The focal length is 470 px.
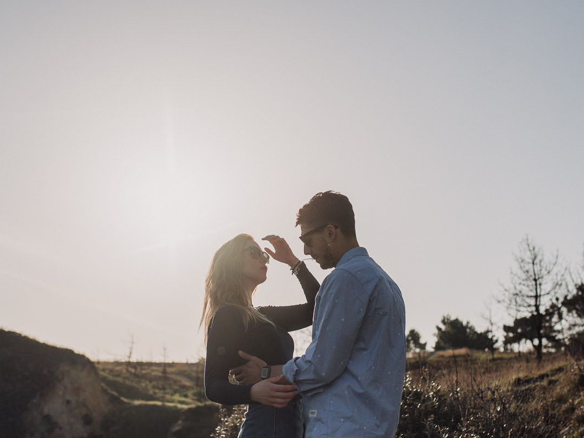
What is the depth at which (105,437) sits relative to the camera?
68.8 ft

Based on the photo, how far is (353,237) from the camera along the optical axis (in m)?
2.38

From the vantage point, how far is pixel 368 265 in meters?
2.13

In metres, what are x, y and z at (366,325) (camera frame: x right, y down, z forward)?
(0.33, 0.48, 2.05)

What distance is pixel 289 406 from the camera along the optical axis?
2370 mm

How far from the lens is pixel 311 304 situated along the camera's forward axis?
3082 millimetres

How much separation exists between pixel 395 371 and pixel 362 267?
480mm

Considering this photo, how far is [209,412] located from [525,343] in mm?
20015

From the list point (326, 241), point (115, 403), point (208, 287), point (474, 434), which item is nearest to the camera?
point (326, 241)

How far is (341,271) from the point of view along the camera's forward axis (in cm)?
206

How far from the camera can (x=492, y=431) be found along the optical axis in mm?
4820

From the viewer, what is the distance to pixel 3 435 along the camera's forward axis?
1783cm

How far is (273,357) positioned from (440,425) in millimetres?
3987

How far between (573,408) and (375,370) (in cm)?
1055

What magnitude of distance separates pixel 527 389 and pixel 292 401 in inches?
345

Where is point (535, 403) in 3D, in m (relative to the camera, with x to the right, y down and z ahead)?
(3.44, 2.61, 6.38)

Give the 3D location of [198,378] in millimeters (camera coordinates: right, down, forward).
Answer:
(-7347, 12581, 36448)

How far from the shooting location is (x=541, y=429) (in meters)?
5.33

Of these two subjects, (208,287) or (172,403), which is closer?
(208,287)

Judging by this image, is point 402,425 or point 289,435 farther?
point 402,425

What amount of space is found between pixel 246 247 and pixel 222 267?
0.20 metres

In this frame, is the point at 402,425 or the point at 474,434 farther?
the point at 402,425

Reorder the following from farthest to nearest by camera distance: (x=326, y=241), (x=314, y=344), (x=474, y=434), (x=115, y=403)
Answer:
(x=115, y=403)
(x=474, y=434)
(x=326, y=241)
(x=314, y=344)
